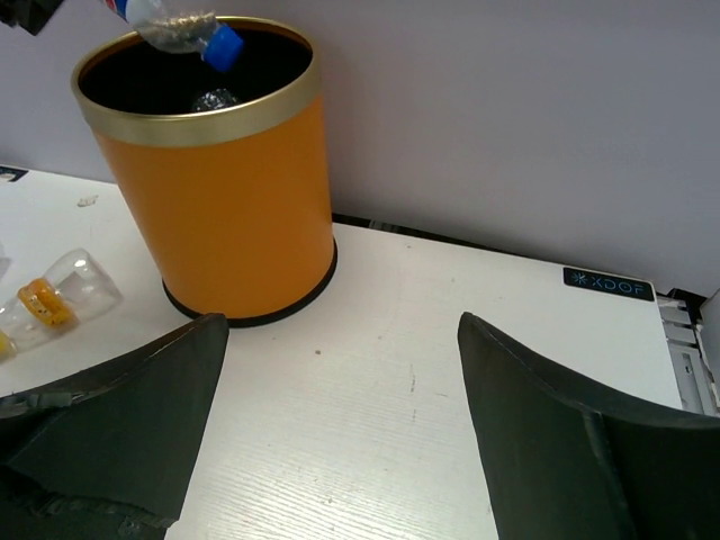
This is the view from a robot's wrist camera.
Say which is nearer to the lens: the point at (x=51, y=298) or the spot at (x=142, y=392).

The spot at (x=142, y=392)

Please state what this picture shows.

The picture shows a clear plastic bottle with a blue cap held over an orange bin on a white table, with dark gripper fingers in the foreground.

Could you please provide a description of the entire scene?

An orange bin with a gold-coloured rim stands on a white tabletop in front of a plain grey wall, and a clear bottle with a blue cap is positioned over its opening. Another clear plastic bottle with an orange label lies on the table to the left. Two dark gripper fingers extend into view from the lower left and lower right.

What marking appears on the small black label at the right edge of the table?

The text "XDOF" beside a star-like symbol.

